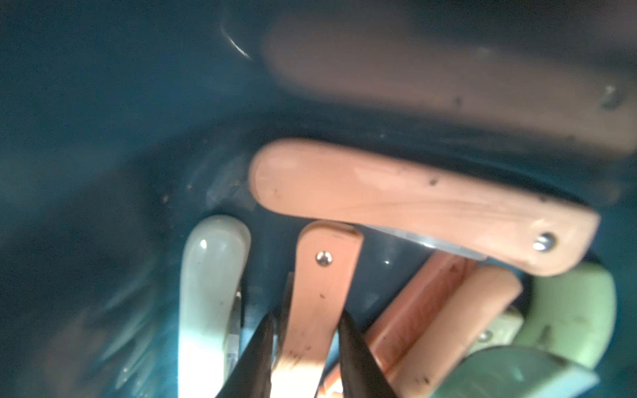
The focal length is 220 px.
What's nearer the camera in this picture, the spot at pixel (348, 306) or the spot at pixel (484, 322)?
The spot at pixel (484, 322)
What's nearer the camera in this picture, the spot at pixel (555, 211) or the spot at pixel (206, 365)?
The spot at pixel (555, 211)
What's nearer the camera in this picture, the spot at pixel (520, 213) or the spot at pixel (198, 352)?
The spot at pixel (520, 213)
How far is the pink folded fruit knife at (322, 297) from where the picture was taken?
Approximately 81mm
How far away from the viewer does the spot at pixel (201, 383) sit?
Approximately 100mm
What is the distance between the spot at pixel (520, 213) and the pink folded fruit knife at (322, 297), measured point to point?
Approximately 64mm
